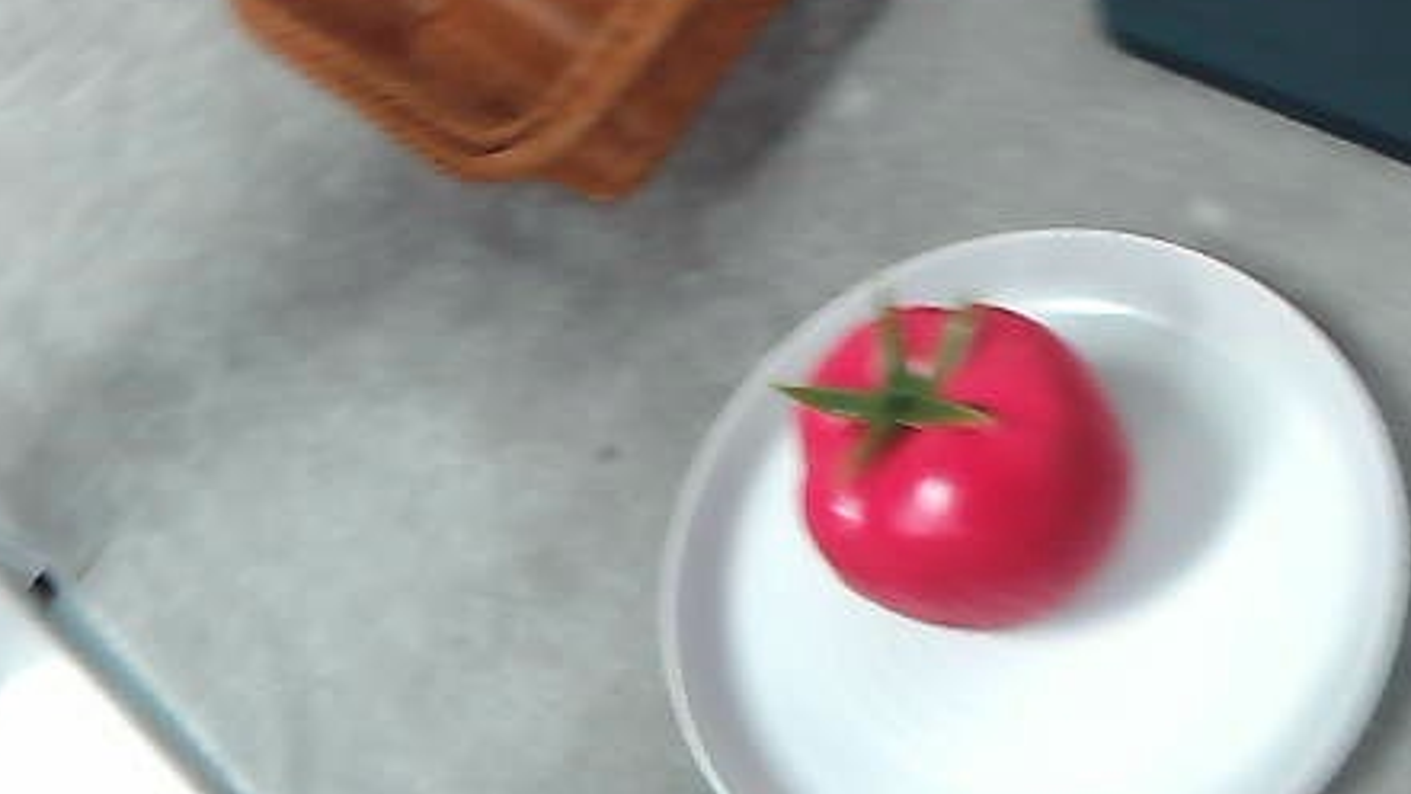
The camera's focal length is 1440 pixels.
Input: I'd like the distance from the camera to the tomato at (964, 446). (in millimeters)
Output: 316
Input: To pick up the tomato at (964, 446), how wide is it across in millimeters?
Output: 74
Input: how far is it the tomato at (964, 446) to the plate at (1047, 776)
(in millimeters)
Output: 86
